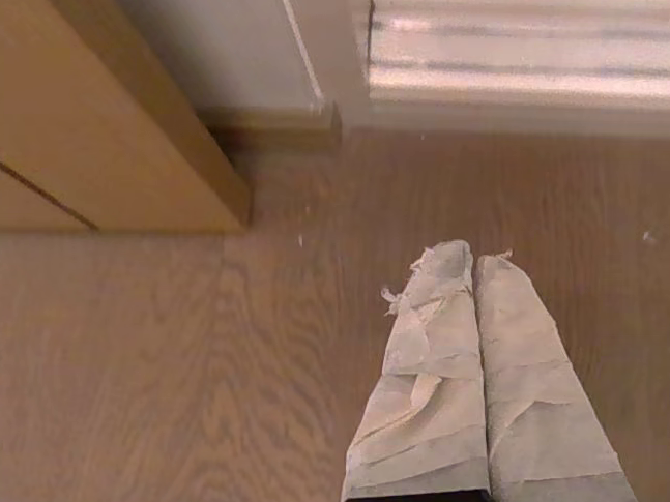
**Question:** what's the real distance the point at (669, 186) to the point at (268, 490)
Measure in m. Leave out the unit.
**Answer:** 0.525

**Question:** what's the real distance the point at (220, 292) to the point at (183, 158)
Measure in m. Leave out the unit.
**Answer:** 0.225

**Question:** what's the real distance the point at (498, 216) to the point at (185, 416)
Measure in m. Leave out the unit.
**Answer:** 0.387

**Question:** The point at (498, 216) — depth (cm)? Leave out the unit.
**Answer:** 71.1

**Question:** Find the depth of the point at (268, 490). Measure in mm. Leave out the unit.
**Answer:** 664

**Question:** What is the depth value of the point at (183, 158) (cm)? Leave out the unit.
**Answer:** 53.8

